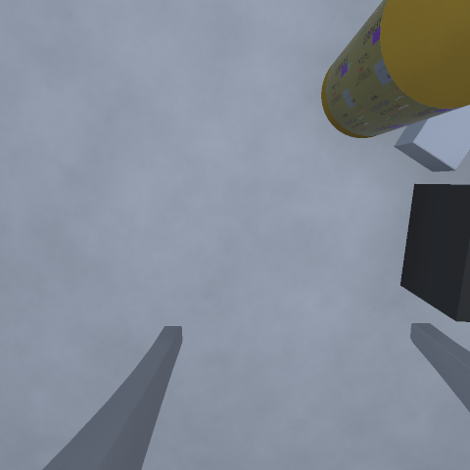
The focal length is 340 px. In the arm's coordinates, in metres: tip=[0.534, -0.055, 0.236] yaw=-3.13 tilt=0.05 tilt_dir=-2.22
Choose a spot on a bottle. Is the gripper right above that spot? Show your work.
Bottle: pixel (435, 60)
Spot straight below the gripper: (259, 235)
Offset right in the picture ≈ 0.063 m
Offset up in the picture ≈ 0.093 m
Picture right, in the arm's axes = (cos(yaw), sin(yaw)) = (cos(-3.13), sin(-3.13)) = (-1.000, -0.012)
Picture up, in the arm's axes = (-sin(yaw), cos(yaw)) = (0.012, -1.000)
Move = offset right · picture right + offset up · picture up = 0.063 · (-1.000, -0.012) + 0.093 · (0.012, -1.000) = (-0.062, -0.094) m
New position = tip + move = (0.534, -0.055) + (-0.062, -0.094) = (0.472, -0.149) m
Length of the move = √((-0.062)² + (-0.094)²) = 0.113 m
Lined up (within 0.02 m)? 0.113 ≥ 0.02, so no
